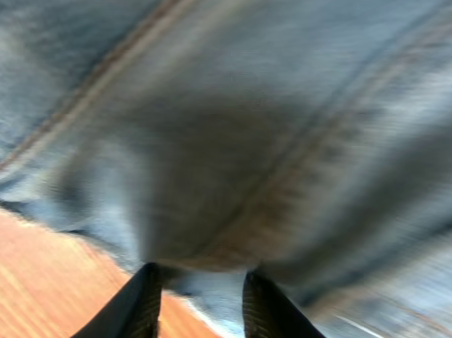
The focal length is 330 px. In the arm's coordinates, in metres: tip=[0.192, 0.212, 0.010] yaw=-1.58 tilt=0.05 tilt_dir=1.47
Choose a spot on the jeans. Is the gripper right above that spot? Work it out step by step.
Jeans: at (236, 129)
Where the gripper would land: (204, 238)
Error right in the picture ≈ 0.009 m
Error up in the picture ≈ 0.040 m
Picture right, in the arm's axes = (cos(yaw), sin(yaw)) = (cos(-1.58), sin(-1.58)) = (-0.009, -1.000)
Picture up, in the arm's axes = (-sin(yaw), cos(yaw)) = (1.000, -0.009)
Move = error right · picture right + error up · picture up = 0.009 · (-0.009, -1.000) + 0.040 · (1.000, -0.009) = (0.040, -0.009) m
Target = tip + move = (0.192, 0.212) + (0.040, -0.009) = (0.232, 0.203) m
Length of the move = √(0.040² + (-0.009)²) = 0.041 m
Lined up (within 0.02 m)? 0.041 ≥ 0.02, so no
